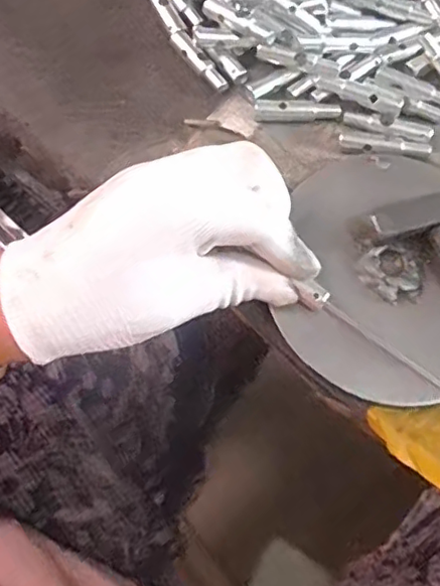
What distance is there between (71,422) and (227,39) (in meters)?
0.270

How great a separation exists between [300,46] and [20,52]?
0.182 m

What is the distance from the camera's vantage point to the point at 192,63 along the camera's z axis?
0.347m

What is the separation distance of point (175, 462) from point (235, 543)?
0.434 meters

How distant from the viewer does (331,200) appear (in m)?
0.319

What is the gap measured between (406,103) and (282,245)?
5.27 inches

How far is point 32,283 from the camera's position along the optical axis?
26.1 centimetres

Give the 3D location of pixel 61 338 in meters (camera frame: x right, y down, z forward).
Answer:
(-0.066, 0.016, 0.265)

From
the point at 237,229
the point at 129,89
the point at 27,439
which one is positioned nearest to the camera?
the point at 237,229

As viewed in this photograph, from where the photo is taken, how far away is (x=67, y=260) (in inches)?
10.27

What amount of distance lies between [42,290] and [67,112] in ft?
0.464

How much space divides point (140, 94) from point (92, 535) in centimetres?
29.2

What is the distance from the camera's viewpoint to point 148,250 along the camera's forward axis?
0.258m

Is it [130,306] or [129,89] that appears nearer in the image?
[130,306]

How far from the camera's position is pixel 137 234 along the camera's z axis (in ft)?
0.849

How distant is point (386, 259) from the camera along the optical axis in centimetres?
30.4

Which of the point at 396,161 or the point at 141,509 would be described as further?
the point at 141,509

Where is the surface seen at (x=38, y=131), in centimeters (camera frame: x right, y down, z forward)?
(-10.9, -9.7, 34.7)

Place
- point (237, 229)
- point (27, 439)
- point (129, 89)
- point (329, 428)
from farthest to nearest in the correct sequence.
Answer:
point (329, 428)
point (27, 439)
point (129, 89)
point (237, 229)

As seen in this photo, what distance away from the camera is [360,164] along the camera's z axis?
0.324 meters

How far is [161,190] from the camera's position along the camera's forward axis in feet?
0.872

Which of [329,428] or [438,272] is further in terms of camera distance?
[329,428]

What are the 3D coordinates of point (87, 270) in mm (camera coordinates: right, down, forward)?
(-56, -12, 259)
